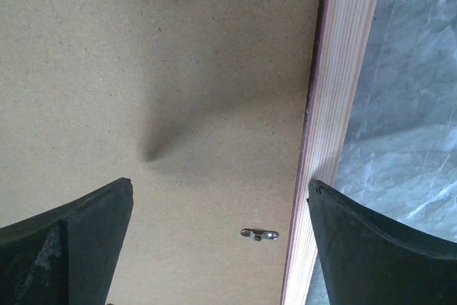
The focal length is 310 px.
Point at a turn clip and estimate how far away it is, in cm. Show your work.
Position in the image: (260, 233)
Edge pixels: (240, 233), (278, 237)
Size in the image = sqrt((278 - 240)^2 + (237 - 233)^2) = 38 px
Actual size: about 2.4 cm
Distance from the camera = focal length * actual size / size in the image = 310 * 2.4 / 38 = 19.6 cm
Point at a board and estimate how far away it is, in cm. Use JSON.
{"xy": [102, 84], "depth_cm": 14.0}
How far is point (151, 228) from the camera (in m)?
0.202
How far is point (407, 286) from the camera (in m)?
0.065
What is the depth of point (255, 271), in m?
0.219
